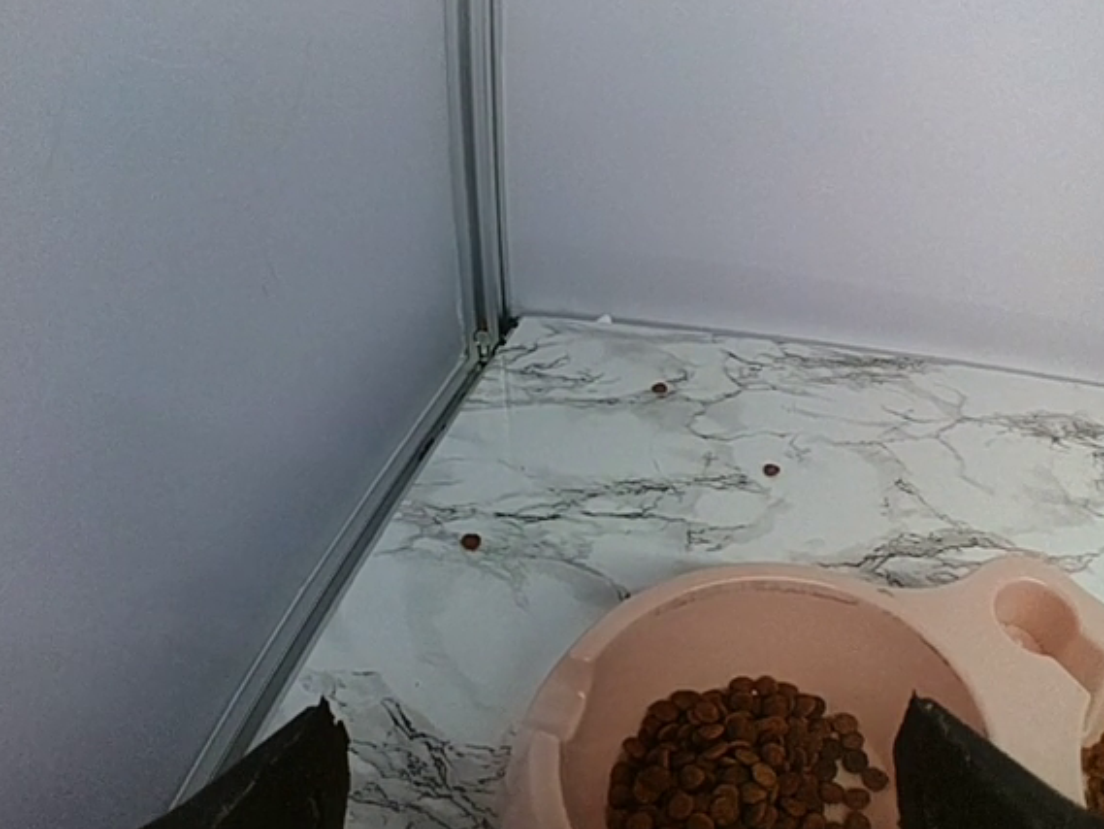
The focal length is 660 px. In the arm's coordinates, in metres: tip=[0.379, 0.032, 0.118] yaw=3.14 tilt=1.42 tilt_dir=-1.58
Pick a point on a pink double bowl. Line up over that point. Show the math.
Pink double bowl: at (1035, 663)
Spot straight below the gripper: below the image
Error right in the image: about 0.134 m
Error up in the image: about 0.047 m
Image right, in the arm's axes = (cos(yaw), sin(yaw)) = (cos(3.14), sin(3.14)) = (-1.000, 0.002)
Image up, in the arm's axes = (-sin(yaw), cos(yaw)) = (-0.002, -1.000)
Move = error right * image right + error up * image up = 0.134 * (-1.000, 0.002) + 0.047 * (-0.002, -1.000) = (-0.134, -0.047) m
New position = tip + move = (0.379, 0.032) + (-0.134, -0.047) = (0.245, -0.015) m
Distance to move = sqrt((-0.134)^2 + (-0.047)^2) = 0.142 m
Lined up to begin with (within 0.02 m)? 0.142 >= 0.02, so no
